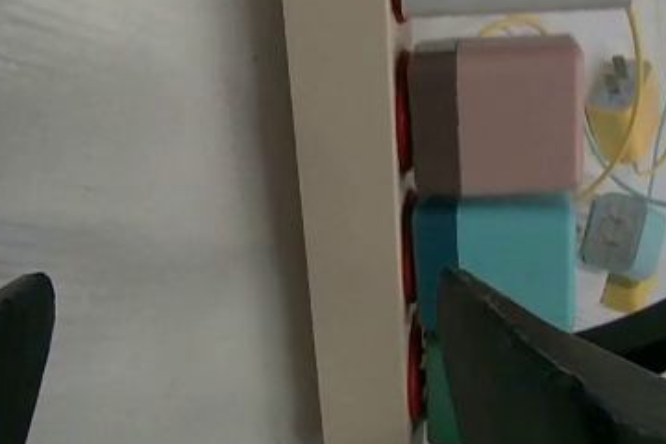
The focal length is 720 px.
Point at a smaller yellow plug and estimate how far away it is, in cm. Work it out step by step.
Pixel: (626, 295)
Endpoints: (604, 293), (650, 295)
Apparent size = √((650 − 604)² + (295 − 293)²) = 46 px
True size ≈ 3.0 cm
Depth = focal length × true size ÷ apparent size = 720 × 3.0 ÷ 46 = 47.0 cm
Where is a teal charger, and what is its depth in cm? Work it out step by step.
Pixel: (515, 243)
Endpoints: (415, 262), (574, 262)
Apparent size = 574 − 415 = 159 px
True size ≈ 4.3 cm
Depth = focal length × true size ÷ apparent size = 720 × 4.3 ÷ 159 = 19.5 cm
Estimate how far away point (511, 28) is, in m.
0.33
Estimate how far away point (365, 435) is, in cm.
22.7
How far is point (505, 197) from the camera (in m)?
0.20
